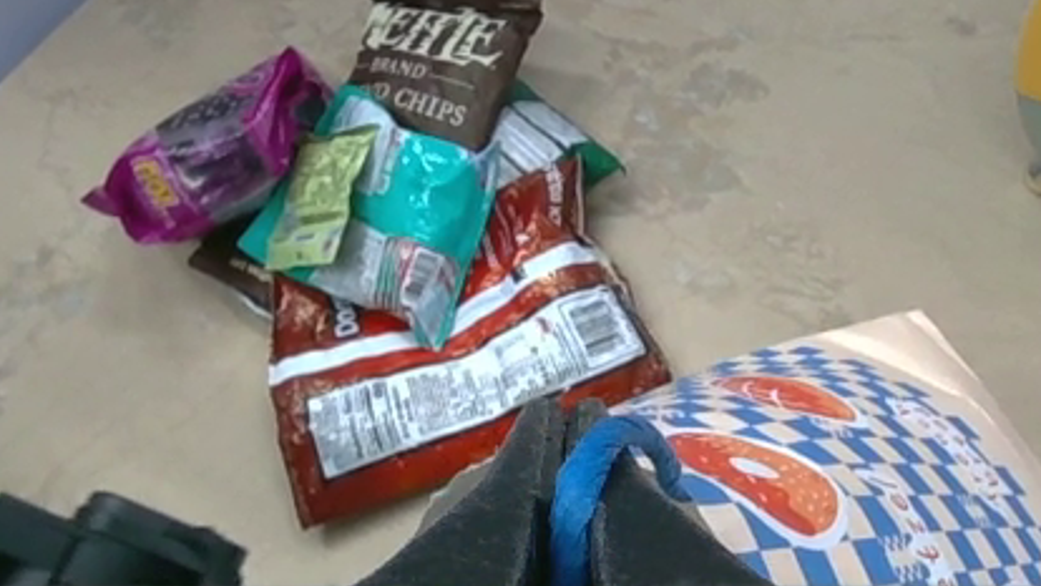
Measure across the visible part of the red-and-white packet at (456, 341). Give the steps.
Real size: about 22.0 cm
Edge pixels: (276, 416), (616, 276)
Size in the image = sqrt((616 - 276)^2 + (416 - 276)^2) = 368 px
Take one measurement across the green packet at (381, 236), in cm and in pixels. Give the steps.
Real size: about 11.2 cm
Edge pixels: (359, 306), (415, 134)
Size in the image = sqrt((415 - 359)^2 + (306 - 134)^2) = 181 px
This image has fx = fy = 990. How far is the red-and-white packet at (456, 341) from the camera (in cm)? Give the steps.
Distance from the camera = focal length * real size / size in the image = 990 * 22.0 / 368 = 59.2 cm
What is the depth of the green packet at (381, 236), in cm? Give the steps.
Distance from the camera = focal length * real size / size in the image = 990 * 11.2 / 181 = 61.3 cm
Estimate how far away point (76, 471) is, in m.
0.632
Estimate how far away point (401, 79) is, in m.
0.678
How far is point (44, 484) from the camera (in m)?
0.630
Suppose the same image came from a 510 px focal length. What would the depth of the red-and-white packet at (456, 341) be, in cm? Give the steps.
Distance from the camera = focal length * real size / size in the image = 510 * 22.0 / 368 = 30.5 cm
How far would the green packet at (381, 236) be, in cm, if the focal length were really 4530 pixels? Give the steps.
Distance from the camera = focal length * real size / size in the image = 4530 * 11.2 / 181 = 280.3 cm
